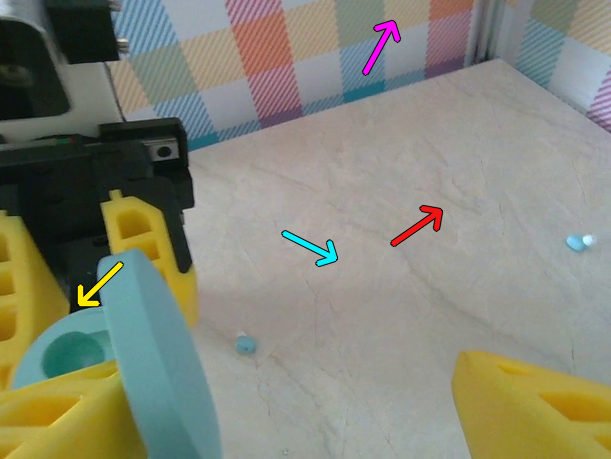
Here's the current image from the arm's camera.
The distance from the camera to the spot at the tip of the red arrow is 49.1 cm.
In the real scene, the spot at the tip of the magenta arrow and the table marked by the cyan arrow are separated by 46.9 cm, point to point.
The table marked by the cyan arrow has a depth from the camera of 47.2 cm.
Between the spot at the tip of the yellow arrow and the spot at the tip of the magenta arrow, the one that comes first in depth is the spot at the tip of the yellow arrow.
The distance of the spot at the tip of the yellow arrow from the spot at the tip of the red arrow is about 43.4 cm.
